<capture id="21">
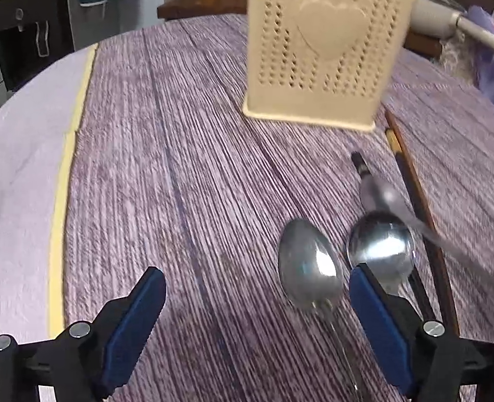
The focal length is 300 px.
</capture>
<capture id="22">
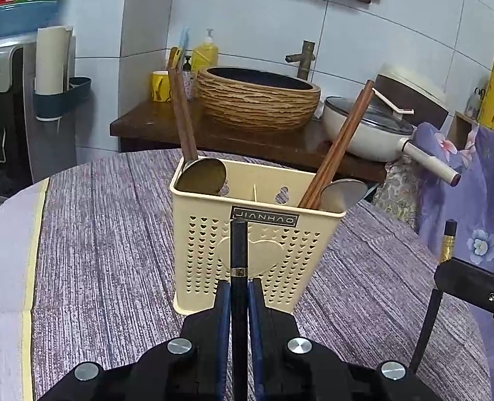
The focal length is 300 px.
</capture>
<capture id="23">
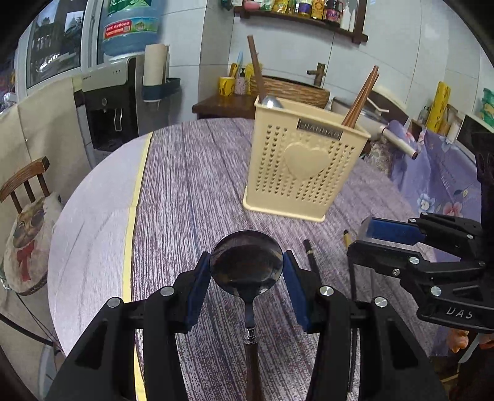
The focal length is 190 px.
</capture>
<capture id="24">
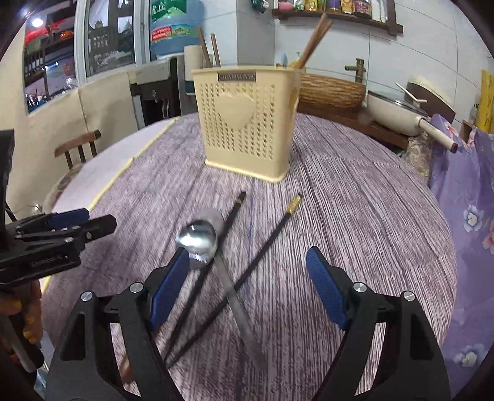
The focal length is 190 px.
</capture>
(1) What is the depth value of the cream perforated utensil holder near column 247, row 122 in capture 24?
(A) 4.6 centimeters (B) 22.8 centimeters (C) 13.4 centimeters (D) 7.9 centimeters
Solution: B
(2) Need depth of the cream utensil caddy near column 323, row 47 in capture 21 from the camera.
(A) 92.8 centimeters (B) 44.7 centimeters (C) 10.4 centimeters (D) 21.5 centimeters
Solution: D
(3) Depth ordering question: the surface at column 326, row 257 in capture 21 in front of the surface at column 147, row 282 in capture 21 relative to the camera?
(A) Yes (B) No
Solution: B
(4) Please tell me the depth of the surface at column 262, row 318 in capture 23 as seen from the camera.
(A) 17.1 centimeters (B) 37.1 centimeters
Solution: A
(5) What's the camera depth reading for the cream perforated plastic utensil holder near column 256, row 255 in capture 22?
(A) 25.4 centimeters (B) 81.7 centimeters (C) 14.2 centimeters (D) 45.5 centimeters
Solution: A
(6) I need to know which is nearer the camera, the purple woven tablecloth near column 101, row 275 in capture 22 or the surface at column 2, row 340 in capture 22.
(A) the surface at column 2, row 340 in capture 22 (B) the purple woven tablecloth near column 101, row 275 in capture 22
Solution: A
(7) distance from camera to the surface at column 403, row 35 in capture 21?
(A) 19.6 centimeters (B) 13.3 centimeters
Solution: A
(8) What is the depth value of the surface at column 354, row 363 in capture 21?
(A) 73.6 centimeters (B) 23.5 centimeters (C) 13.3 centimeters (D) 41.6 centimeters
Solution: C
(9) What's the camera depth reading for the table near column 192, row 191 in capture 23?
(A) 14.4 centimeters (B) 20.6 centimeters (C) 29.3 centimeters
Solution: C
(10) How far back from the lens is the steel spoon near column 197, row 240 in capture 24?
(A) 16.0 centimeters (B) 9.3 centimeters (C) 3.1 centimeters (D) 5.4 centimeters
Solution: A
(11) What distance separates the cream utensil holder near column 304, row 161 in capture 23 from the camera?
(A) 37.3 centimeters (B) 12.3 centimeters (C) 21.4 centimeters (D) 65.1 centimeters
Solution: C
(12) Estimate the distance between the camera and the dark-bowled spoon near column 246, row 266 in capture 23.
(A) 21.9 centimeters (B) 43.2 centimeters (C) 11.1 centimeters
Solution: C
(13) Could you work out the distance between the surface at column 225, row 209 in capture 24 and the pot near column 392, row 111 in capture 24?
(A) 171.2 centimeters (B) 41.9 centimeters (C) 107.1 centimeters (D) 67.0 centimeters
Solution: D
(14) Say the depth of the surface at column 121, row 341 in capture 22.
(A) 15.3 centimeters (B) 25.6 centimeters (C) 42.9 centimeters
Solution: B
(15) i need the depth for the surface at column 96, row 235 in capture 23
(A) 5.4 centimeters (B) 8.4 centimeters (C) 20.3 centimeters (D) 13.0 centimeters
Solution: C
